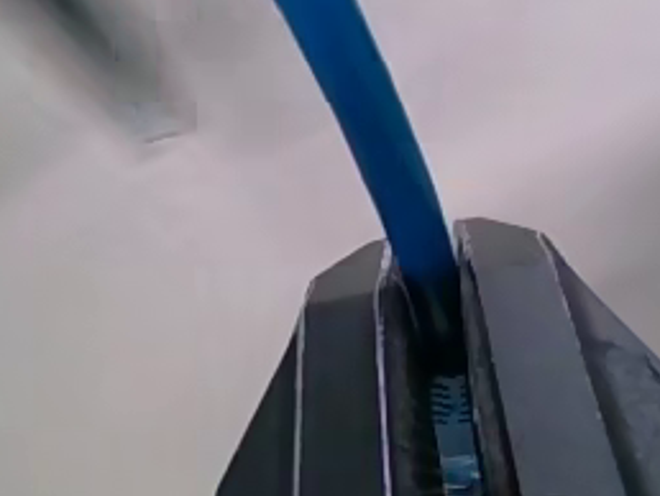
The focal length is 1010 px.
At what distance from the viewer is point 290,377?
0.254 feet

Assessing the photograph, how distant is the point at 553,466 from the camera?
6.6 cm

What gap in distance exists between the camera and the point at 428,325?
89 mm

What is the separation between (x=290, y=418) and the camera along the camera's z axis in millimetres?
74

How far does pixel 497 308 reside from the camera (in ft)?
0.26

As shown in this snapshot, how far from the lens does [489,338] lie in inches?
2.95

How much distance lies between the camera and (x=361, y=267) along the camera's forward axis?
9.0cm

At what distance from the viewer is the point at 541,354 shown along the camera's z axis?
73 millimetres
